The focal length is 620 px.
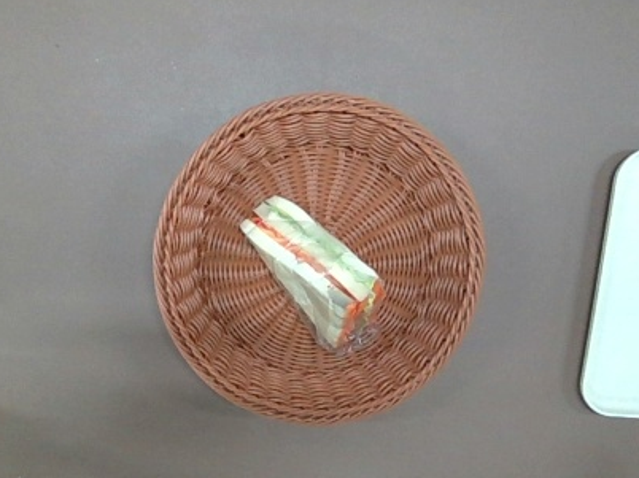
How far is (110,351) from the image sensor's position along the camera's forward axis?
1.926 feet

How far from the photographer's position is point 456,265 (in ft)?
1.882

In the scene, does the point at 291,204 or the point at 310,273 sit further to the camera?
the point at 291,204

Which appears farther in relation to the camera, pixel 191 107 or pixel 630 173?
pixel 630 173

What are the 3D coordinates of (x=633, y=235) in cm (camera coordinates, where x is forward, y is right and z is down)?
(62.7, 30.2, -0.1)

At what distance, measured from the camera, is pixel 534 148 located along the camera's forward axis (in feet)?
2.020

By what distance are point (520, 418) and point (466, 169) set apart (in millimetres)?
258

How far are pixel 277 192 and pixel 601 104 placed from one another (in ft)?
1.043

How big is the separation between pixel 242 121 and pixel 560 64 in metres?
0.307

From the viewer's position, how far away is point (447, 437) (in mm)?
626

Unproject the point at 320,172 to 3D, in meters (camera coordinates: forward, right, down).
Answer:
(0.584, -0.001, -0.061)

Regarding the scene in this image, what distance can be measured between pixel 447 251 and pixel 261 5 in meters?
0.283

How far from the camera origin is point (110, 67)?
0.572 metres

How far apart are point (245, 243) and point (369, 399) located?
0.185 metres

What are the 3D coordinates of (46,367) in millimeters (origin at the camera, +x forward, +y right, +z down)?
(582, -271, 127)

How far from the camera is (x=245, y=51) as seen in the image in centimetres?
58.3

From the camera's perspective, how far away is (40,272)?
1.889 feet

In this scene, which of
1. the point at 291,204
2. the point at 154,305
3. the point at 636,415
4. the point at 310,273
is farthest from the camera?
the point at 636,415

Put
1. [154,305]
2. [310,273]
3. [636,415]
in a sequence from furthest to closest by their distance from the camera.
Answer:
[636,415]
[154,305]
[310,273]

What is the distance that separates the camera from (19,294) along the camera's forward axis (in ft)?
1.886

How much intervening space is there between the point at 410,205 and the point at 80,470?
0.422m

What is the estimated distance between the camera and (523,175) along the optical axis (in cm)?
61.7

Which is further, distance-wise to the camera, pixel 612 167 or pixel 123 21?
pixel 612 167
